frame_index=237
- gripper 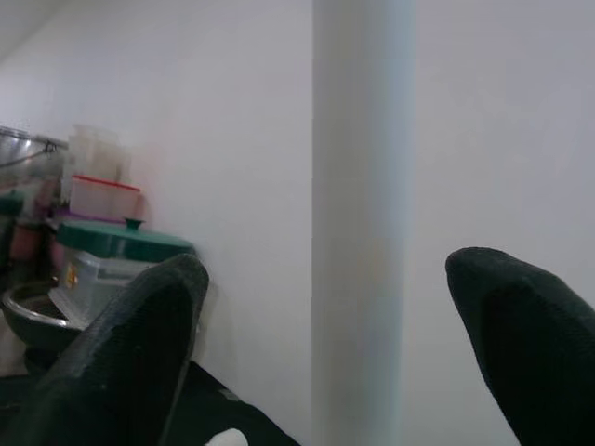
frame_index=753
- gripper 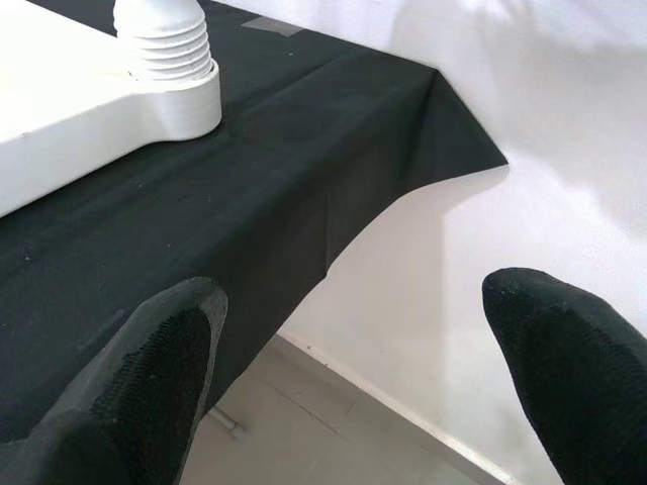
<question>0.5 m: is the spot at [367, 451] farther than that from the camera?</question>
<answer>yes</answer>
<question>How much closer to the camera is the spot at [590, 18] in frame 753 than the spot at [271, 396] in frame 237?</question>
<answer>0.503 m</answer>
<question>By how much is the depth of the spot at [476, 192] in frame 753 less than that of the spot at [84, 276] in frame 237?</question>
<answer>0.451 m</answer>
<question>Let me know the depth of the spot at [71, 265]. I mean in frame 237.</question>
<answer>about 0.977 m</answer>
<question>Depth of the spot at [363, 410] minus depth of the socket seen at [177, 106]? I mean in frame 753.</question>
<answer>about 0.618 m</answer>
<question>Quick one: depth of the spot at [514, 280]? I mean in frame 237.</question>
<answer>about 0.077 m</answer>
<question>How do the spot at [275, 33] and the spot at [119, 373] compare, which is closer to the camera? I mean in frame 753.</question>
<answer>the spot at [119, 373]</answer>
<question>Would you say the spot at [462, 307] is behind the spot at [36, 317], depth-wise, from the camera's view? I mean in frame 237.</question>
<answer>no</answer>
